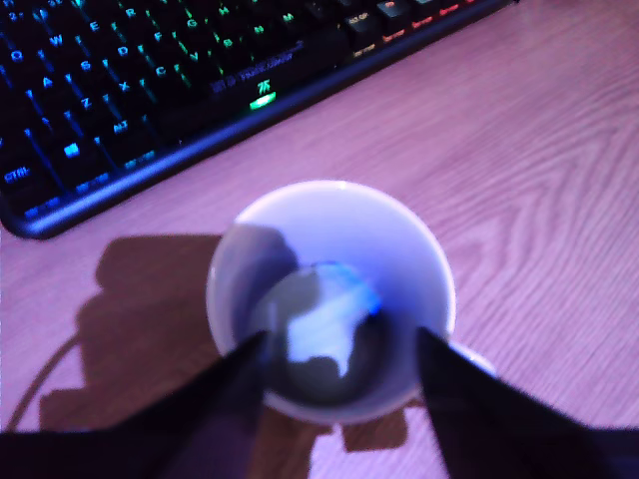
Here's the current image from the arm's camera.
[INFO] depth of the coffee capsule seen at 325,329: 23.1 cm
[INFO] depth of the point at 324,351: 22.7 cm
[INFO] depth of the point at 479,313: 25.0 cm
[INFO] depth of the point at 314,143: 28.3 cm
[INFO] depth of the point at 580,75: 33.6 cm
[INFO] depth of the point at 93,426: 20.5 cm
